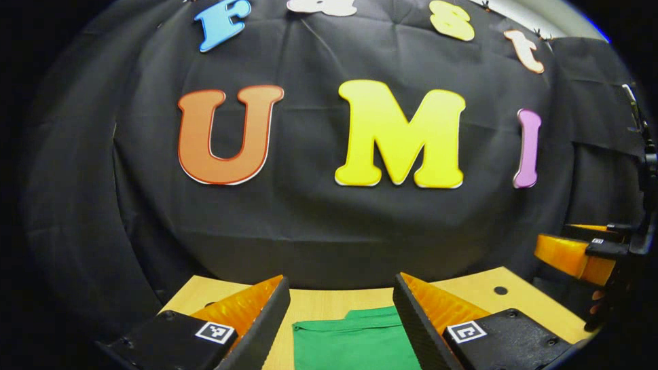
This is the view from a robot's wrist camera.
the light wooden table at (x=335, y=297) z-depth (inches) = 19
point (x=256, y=47) camera distance (inches) = 18
